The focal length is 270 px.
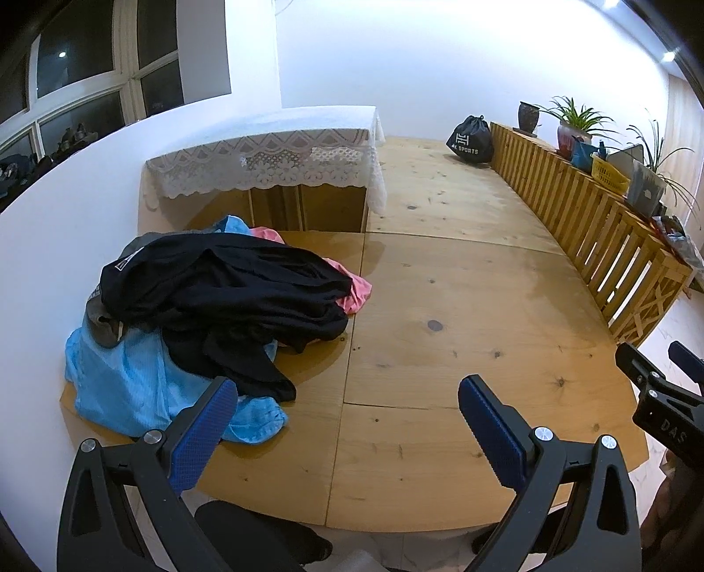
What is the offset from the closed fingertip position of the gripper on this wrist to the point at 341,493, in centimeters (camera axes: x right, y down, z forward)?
(-1.0, 23.1, 16.7)

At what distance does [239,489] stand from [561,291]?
32.11 inches

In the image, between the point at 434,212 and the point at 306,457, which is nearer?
the point at 306,457

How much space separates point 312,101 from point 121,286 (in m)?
1.704

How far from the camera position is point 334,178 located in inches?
23.88

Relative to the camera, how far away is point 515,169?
0.942m

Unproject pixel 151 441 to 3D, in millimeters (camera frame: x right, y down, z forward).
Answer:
(-64, 46, 61)

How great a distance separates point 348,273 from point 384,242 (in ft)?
0.613

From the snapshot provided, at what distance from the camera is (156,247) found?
0.371 m

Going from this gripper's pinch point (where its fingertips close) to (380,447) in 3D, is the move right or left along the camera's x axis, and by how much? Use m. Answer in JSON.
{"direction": "right", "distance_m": 0.046}

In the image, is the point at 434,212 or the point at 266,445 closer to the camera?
the point at 266,445

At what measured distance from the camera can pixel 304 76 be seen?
1297 millimetres

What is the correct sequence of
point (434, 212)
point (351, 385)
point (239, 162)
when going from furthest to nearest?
point (434, 212) > point (239, 162) > point (351, 385)

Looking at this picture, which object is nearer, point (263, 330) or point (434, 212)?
point (263, 330)

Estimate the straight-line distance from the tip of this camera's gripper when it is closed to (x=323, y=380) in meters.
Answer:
0.313

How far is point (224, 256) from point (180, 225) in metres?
0.600

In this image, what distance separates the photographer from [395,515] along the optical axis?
0.269 m

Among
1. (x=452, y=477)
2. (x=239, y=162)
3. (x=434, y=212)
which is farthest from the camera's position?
(x=434, y=212)

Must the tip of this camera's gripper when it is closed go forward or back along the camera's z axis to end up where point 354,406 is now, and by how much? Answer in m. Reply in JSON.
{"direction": "forward", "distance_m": 0.260}

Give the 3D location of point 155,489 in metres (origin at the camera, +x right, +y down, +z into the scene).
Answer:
(-0.050, 0.050, 0.043)

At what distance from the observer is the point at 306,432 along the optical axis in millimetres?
362

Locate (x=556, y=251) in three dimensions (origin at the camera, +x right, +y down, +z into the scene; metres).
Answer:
(0.670, -0.149, 0.674)

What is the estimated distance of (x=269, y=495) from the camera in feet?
0.958

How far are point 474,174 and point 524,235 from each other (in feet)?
1.784

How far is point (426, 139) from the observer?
5.028ft

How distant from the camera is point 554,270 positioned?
1.985ft

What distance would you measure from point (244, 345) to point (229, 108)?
1136mm
